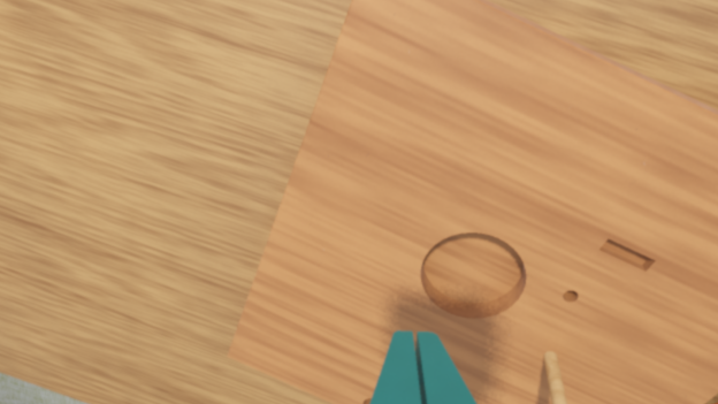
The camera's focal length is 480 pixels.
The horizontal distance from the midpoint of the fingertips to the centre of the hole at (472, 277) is 0.046 m.
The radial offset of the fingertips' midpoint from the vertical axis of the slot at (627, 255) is 0.078 m.
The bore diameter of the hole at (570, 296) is 0.006 m.
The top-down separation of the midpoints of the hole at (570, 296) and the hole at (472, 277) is 0.041 m.
